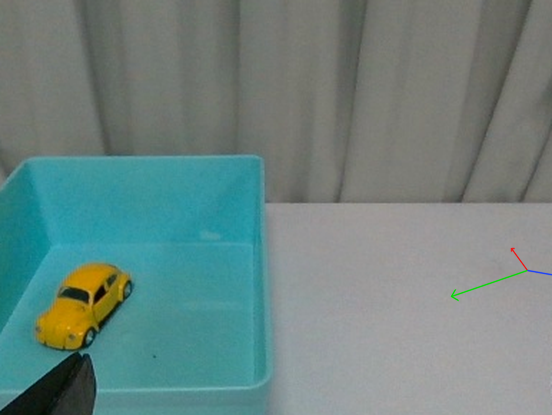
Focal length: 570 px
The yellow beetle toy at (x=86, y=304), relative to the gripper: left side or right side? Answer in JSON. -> {"value": "left"}
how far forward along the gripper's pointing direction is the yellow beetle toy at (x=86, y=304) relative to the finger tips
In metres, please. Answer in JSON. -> {"value_m": 0.296}
